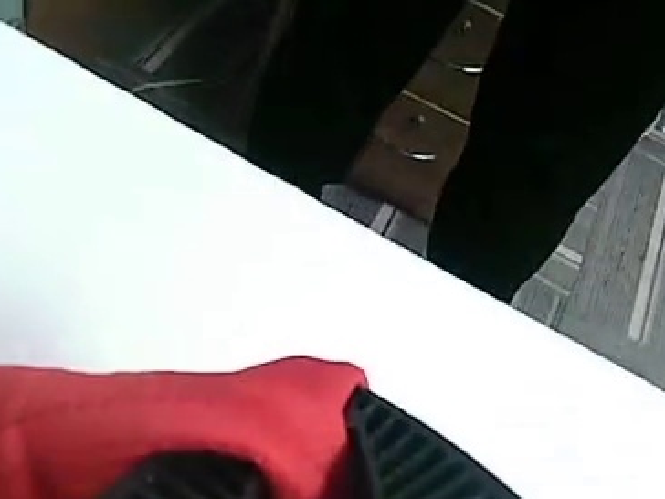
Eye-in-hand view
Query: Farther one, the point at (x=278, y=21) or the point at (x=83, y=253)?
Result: the point at (x=278, y=21)
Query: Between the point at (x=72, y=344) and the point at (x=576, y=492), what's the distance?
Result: 0.228 metres
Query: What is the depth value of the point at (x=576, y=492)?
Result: 0.362 metres
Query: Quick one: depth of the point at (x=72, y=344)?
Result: 0.341 metres
